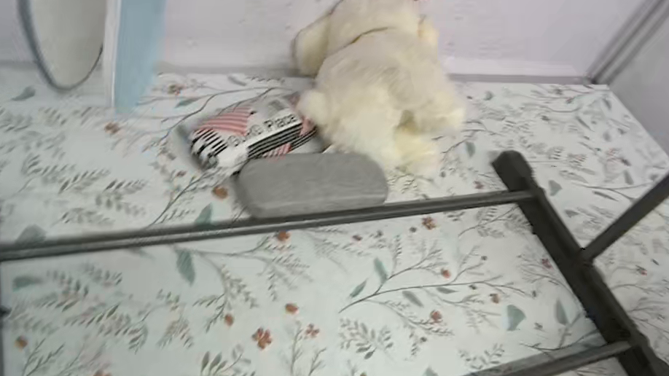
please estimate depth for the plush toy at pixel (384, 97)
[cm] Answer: ~51.1 cm.
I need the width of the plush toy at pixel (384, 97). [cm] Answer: ~16.6 cm.
